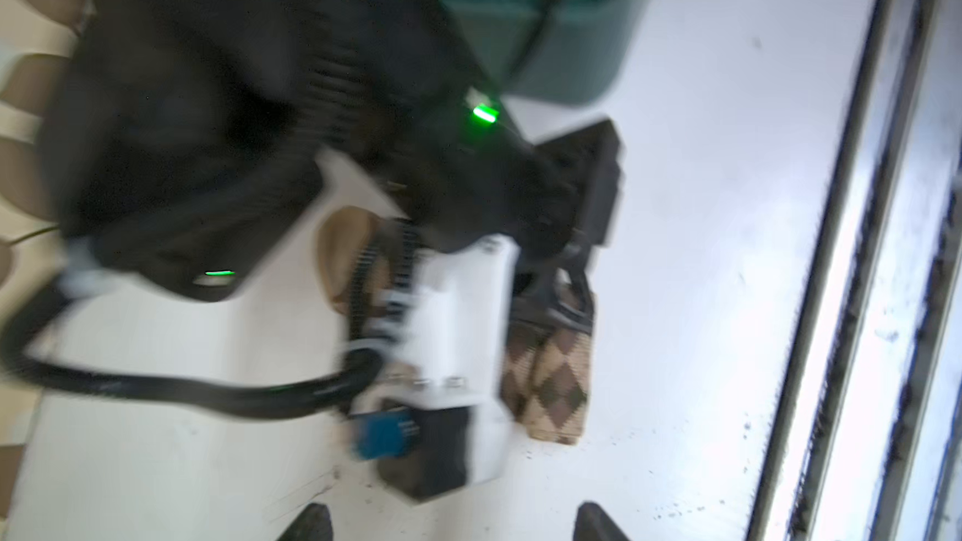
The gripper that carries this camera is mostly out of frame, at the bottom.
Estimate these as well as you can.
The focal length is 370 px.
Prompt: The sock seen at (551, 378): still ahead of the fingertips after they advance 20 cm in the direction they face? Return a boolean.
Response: False

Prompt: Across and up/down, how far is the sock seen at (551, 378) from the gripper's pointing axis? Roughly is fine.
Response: 6 cm right, then 4 cm down.

